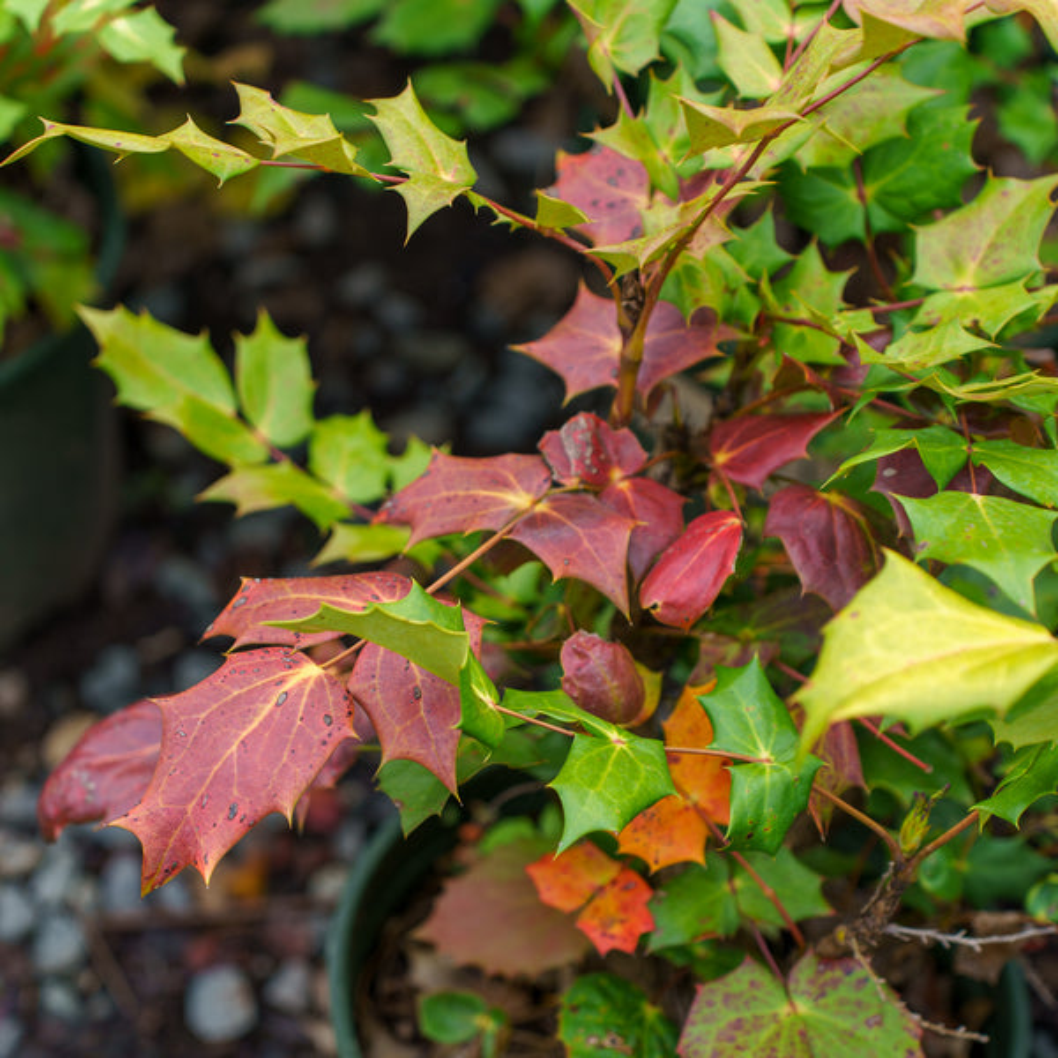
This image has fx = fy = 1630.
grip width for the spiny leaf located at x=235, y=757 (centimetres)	3.5
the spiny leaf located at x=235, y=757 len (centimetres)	5.7
